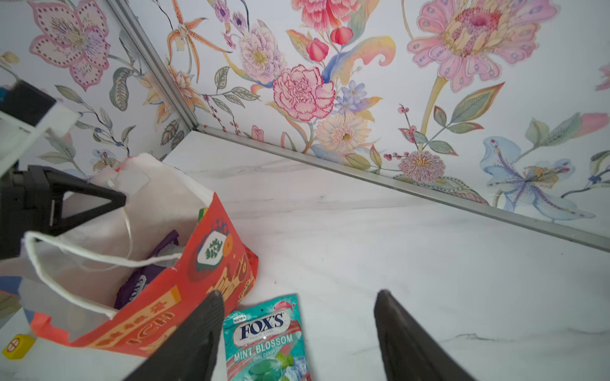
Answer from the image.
the teal-pink snack alignment move from the gripper axis (cm; count left and down as positive): 6, 28
the teal-pink snack camera range (cm): 35
the purple packet lateral displacement from the gripper axis (cm; positive means left): 25
end effector to the purple packet axial (cm): 22
